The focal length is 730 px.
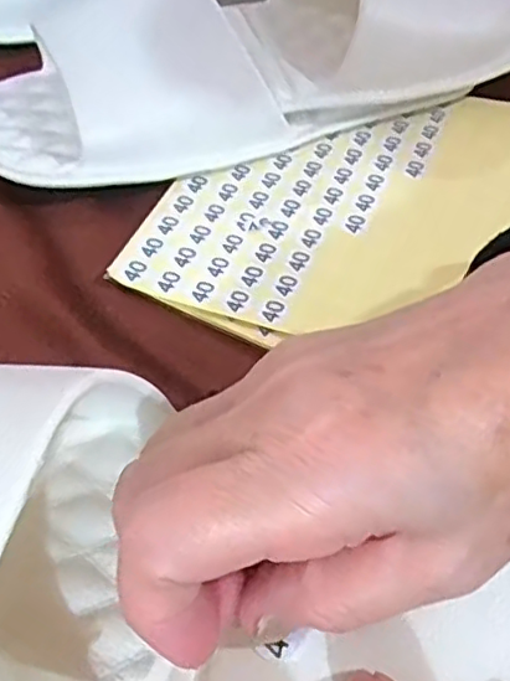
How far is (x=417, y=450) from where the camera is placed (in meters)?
0.141

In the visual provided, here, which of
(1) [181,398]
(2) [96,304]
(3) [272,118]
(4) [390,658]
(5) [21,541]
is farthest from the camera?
(3) [272,118]

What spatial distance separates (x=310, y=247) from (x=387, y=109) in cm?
8.8

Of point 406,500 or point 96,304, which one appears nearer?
point 406,500

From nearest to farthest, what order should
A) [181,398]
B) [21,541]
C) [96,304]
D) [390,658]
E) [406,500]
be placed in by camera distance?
1. [406,500]
2. [390,658]
3. [21,541]
4. [181,398]
5. [96,304]

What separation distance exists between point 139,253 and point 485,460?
0.177 metres

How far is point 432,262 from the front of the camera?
0.281 m

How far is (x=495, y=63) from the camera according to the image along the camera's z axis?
1.072 feet

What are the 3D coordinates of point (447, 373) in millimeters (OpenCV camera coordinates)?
(41, 7, 152)

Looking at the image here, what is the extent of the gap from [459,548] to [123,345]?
0.147 meters

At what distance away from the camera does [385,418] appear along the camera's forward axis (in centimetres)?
14.4

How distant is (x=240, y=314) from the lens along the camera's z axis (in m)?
0.265

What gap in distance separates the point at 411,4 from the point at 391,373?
0.234 m

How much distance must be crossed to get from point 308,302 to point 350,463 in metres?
0.136

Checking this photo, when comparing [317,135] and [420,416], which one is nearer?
[420,416]

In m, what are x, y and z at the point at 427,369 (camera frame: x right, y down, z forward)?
(0.037, 0.006, 0.154)

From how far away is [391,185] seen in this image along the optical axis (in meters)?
0.307

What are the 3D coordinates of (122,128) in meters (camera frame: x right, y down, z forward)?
(-0.054, -0.086, 0.301)

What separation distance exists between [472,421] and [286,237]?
158 millimetres

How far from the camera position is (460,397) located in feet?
0.485

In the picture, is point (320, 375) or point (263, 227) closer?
point (320, 375)

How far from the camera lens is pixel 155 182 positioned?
30.8 cm

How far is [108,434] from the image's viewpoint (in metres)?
0.225
